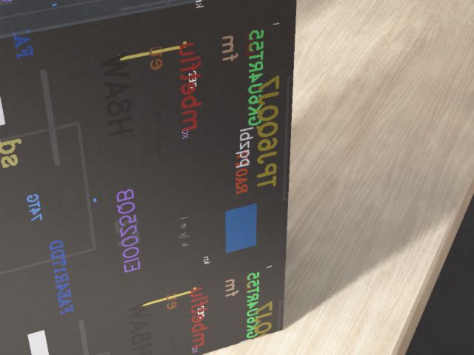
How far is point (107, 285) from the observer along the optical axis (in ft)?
1.372

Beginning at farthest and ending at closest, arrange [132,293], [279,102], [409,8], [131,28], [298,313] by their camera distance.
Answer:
[409,8], [298,313], [132,293], [279,102], [131,28]

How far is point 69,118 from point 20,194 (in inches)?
1.53

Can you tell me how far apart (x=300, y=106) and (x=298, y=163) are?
0.067 meters

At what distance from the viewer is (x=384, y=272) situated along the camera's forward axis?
0.520 m

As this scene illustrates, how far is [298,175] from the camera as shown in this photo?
59.0 cm

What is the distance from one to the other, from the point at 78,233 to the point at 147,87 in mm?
74

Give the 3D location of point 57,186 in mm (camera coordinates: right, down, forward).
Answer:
(-73, 3, 375)

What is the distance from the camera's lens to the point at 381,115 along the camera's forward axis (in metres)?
0.644

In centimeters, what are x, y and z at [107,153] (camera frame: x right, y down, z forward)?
(-5.2, -1.0, 37.5)

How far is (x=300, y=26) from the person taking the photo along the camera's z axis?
744 millimetres

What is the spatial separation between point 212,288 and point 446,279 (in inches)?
33.51

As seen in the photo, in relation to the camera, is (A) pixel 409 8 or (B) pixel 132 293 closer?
(B) pixel 132 293

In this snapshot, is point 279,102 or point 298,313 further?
point 298,313

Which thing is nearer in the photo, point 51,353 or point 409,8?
point 51,353

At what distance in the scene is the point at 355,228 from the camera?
54.9cm

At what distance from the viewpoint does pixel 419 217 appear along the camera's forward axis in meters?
0.557

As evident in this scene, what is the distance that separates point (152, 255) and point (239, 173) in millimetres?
55

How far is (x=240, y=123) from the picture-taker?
39.3cm

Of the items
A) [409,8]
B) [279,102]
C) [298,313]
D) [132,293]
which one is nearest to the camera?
[279,102]

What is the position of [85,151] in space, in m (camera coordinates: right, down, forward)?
(-0.061, -0.010, 0.371)

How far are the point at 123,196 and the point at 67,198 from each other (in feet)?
0.079

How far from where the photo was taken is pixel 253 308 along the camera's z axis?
0.466 metres
